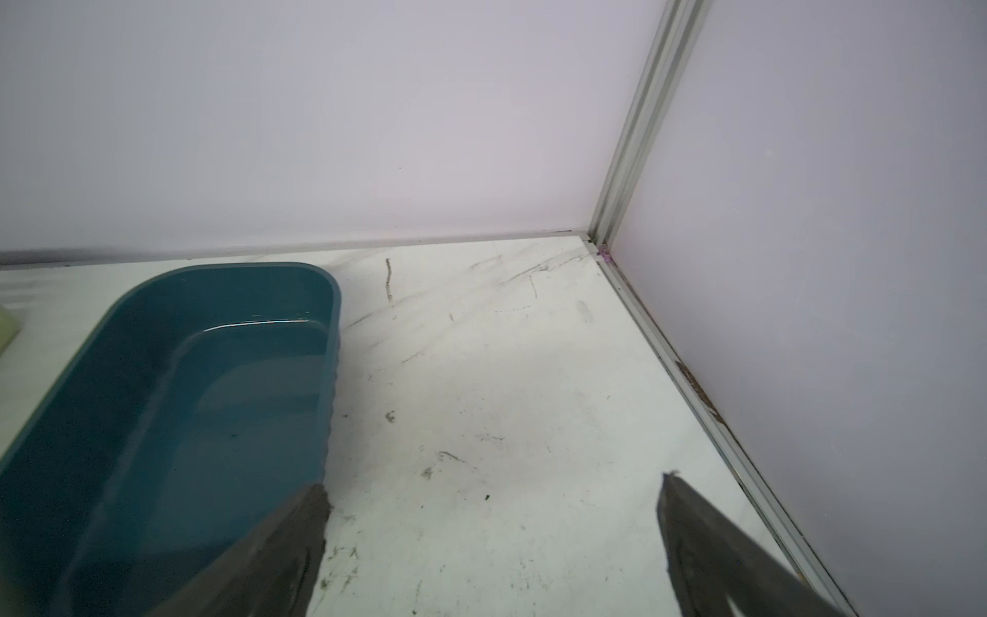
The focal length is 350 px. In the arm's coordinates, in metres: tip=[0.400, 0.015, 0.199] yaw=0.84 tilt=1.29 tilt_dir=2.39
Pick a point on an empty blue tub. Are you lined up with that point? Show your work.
Empty blue tub: pixel (330, 298)
Spot straight below the gripper: (459, 607)
Gap right in the image ≈ -0.126 m
Gap up in the image ≈ 0.191 m
Image right, in the arm's axes = (cos(yaw), sin(yaw)) = (cos(0.84), sin(0.84)) = (0.667, 0.745)
Image up, in the arm's axes = (-sin(yaw), cos(yaw)) = (-0.745, 0.667)
Move = gap right × image right + gap up × image up = -0.126 × (0.667, 0.745) + 0.191 × (-0.745, 0.667) = (-0.226, 0.034) m
Goal = tip + move = (0.400, 0.015) + (-0.226, 0.034) = (0.174, 0.049) m
Distance to move = √((-0.226)² + 0.034²) = 0.229 m
Lined up (within 0.02 m)? 0.229 ≥ 0.02, so no
